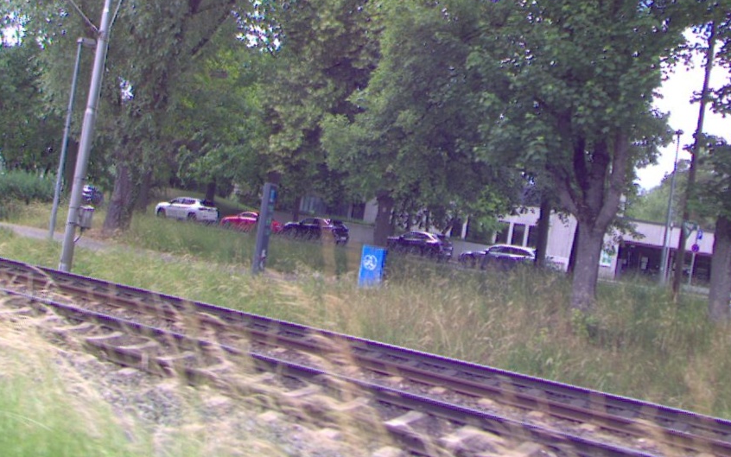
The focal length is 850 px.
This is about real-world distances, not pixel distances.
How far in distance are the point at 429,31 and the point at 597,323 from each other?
693cm

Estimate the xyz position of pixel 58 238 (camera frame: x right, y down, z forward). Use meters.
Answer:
(-8.92, 0.26, 25.27)

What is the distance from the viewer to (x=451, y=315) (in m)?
18.3

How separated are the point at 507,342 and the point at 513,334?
1.50 ft

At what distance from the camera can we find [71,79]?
96.4ft

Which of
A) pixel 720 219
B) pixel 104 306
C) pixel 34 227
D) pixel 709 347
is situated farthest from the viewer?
pixel 34 227

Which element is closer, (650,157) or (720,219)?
(720,219)

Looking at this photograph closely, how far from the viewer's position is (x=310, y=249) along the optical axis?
104 ft

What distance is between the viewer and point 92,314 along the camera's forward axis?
12017 millimetres

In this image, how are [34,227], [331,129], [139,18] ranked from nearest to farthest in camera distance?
[331,129]
[139,18]
[34,227]

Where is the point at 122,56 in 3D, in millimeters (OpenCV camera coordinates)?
(-8071, -5524, 28691)

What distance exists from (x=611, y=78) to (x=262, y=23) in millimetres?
28478

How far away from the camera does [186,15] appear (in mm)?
28645

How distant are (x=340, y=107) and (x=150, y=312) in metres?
11.9

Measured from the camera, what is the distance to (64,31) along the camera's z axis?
92.3 feet

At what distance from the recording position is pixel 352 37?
24.4m

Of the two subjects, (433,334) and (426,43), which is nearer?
(433,334)

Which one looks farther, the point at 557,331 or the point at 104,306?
the point at 557,331

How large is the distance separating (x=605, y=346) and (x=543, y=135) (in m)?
4.17

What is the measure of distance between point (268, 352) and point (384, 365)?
157 centimetres

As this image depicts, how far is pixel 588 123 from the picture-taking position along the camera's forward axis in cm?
1638

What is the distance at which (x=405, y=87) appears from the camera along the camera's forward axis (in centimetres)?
2103

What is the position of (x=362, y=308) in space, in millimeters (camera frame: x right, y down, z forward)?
(-48, 1636, 18141)
